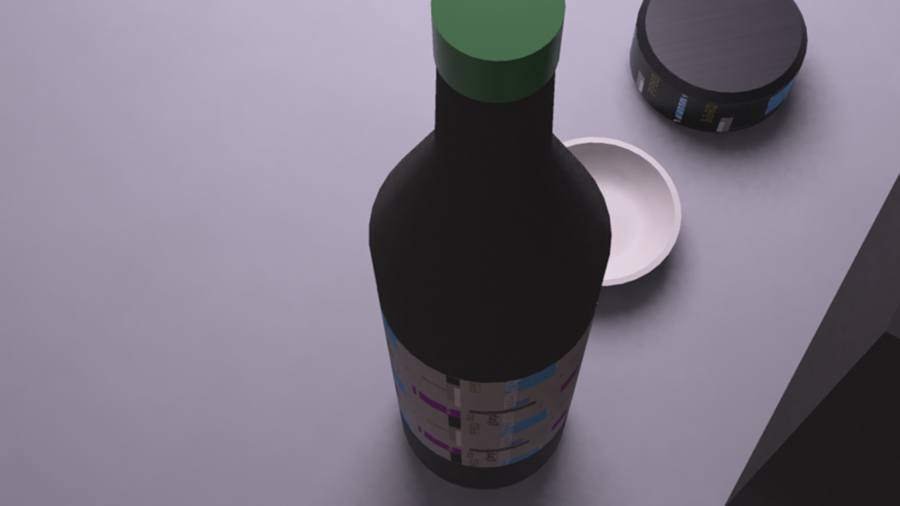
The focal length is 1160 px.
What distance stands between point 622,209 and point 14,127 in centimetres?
31.4

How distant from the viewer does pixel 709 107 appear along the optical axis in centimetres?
56.5

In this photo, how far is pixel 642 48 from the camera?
0.57 meters

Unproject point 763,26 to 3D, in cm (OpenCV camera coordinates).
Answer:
(15.6, -11.2, 57.4)

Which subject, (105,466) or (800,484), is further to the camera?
(105,466)

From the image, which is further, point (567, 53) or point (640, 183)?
point (567, 53)

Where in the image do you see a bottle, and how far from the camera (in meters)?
[489, 251], 0.320 meters

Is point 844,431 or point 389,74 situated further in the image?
point 389,74

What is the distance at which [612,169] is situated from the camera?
0.57 metres

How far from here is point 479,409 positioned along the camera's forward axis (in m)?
0.41

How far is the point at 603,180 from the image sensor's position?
1.882 ft

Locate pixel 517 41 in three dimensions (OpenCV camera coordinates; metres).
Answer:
(0.015, -0.046, 0.253)

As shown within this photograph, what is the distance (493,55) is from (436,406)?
19.4 cm

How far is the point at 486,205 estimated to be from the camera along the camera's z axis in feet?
1.02

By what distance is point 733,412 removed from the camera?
0.53m

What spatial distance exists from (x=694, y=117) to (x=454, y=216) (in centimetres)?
29.2

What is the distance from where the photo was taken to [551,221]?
32.2 centimetres

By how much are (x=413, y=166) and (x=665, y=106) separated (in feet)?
0.92
